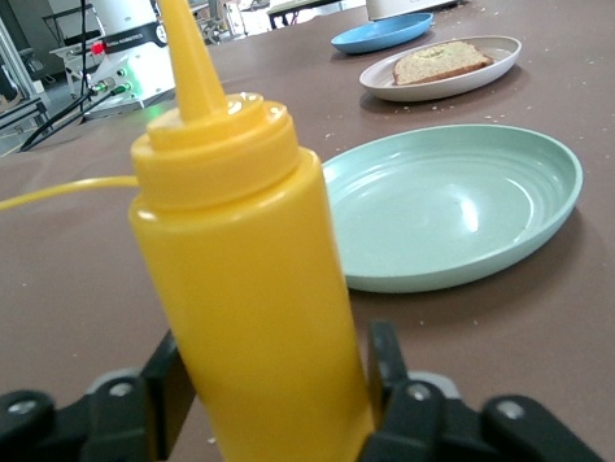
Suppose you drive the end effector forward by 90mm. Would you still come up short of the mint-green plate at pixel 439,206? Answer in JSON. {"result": true}
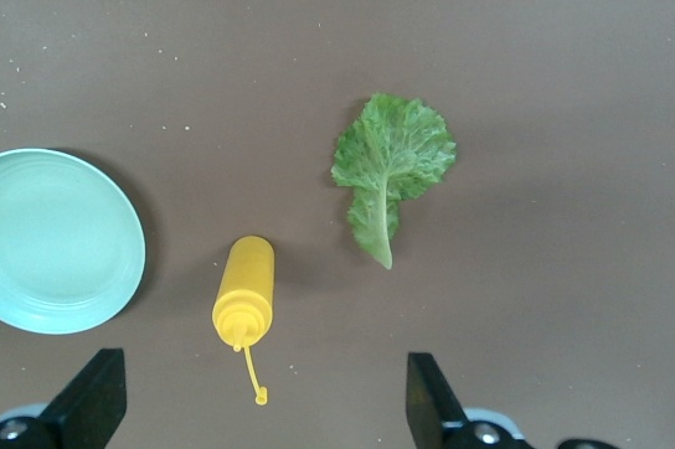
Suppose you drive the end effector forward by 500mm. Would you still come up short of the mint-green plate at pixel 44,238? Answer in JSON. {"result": false}
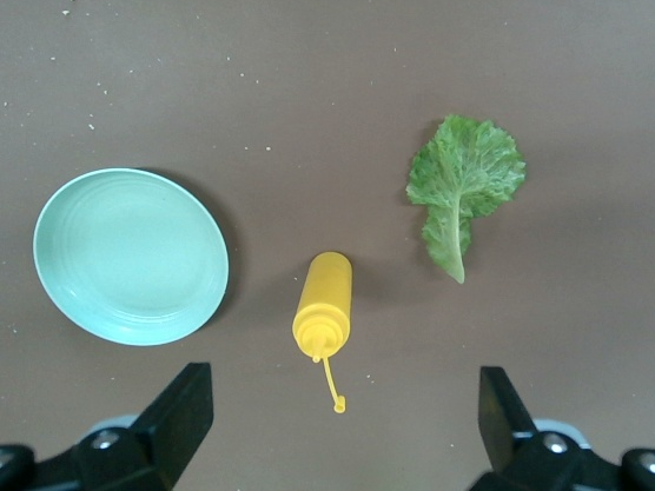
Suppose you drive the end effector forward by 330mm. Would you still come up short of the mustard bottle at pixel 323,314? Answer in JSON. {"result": false}
